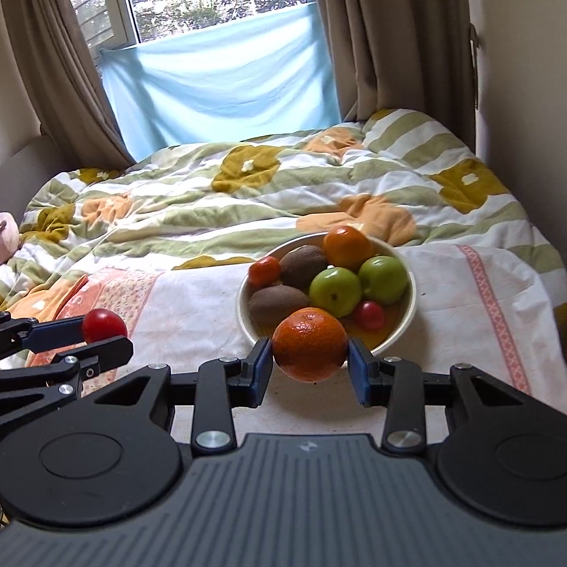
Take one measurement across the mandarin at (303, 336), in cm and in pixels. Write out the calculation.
Real size ≈ 3.1 cm
Opposite edges: (288, 316), (332, 374)
Apparent size = √((332 - 288)² + (374 - 316)²) = 73 px
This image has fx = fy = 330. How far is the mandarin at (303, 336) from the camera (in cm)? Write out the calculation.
Depth = focal length · real size / apparent size = 330 · 3.1 / 73 = 14.0 cm
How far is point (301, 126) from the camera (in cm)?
148.6
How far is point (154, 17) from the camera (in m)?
1.115
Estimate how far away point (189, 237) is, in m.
0.890
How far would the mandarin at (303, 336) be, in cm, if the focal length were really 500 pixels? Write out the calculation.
Depth = focal length · real size / apparent size = 500 · 3.1 / 73 = 21.2 cm
